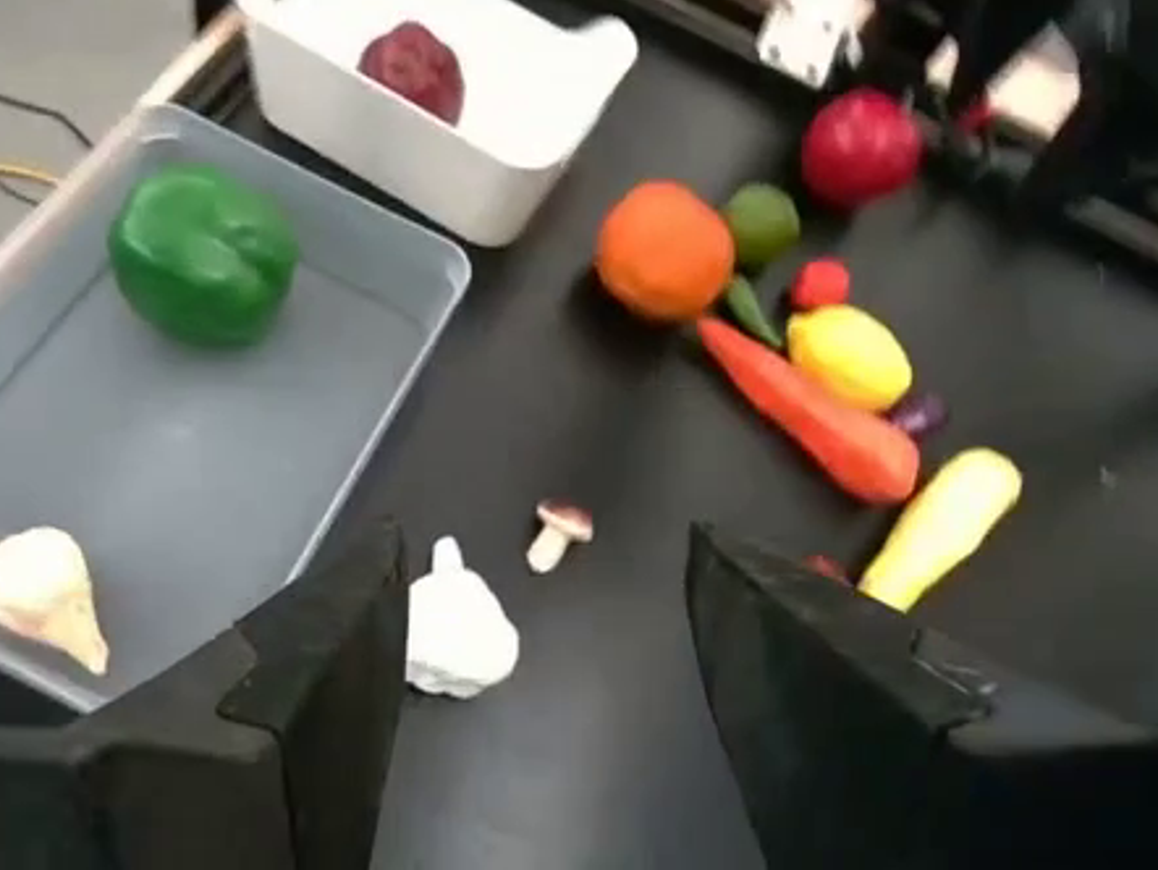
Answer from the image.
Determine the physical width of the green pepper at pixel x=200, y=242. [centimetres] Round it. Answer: 8 cm
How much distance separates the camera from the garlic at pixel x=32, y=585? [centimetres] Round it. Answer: 34 cm
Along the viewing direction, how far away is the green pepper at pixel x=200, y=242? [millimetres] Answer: 386 mm
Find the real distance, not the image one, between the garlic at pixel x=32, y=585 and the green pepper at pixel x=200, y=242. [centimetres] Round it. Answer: 16 cm
